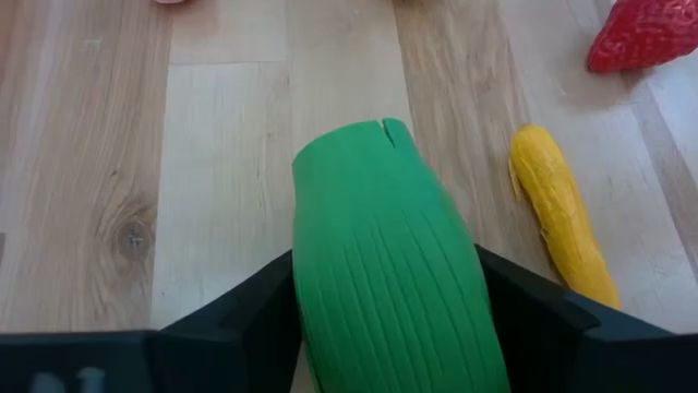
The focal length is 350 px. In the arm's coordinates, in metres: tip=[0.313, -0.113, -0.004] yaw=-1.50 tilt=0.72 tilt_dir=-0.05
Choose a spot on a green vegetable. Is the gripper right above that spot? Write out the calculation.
Green vegetable: at (394, 272)
Going straight down, the gripper lands at: (385, 262)
Offset right in the picture ~ -0.006 m (measured in the arm's xy plane; from this camera angle, the point appears right of the landing spot)
Offset up in the picture ~ -0.009 m
Picture right, in the arm's axes = (cos(yaw), sin(yaw)) = (cos(-1.50), sin(-1.50)) = (0.071, -0.997)
Picture up, in the arm's axes = (-sin(yaw), cos(yaw)) = (0.997, 0.071)
Move = offset right * picture right + offset up * picture up = -0.006 * (0.071, -0.997) + (-0.009) * (0.997, 0.071) = (-0.009, 0.005) m
Goal = tip + move = (0.313, -0.113) + (-0.009, 0.005) = (0.304, -0.108) m
Distance to move = sqrt((-0.009)**2 + 0.005**2) = 0.010 m
Lined up (within 0.02 m)? 0.010 < 0.02, so yes
